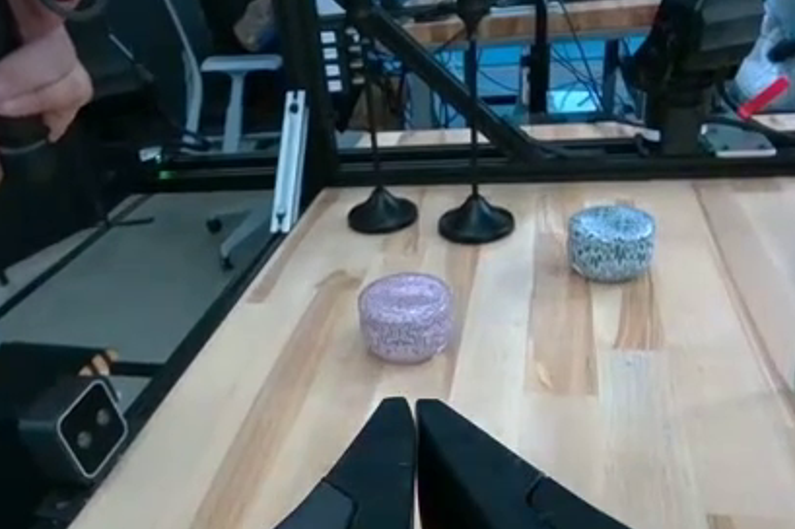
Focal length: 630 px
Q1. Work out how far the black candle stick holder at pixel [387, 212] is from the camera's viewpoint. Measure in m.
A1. 0.598

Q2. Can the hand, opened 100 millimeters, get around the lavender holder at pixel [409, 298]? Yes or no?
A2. yes

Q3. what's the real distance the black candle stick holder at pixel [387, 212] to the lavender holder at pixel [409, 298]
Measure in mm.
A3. 206

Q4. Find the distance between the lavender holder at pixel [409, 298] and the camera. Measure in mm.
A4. 413

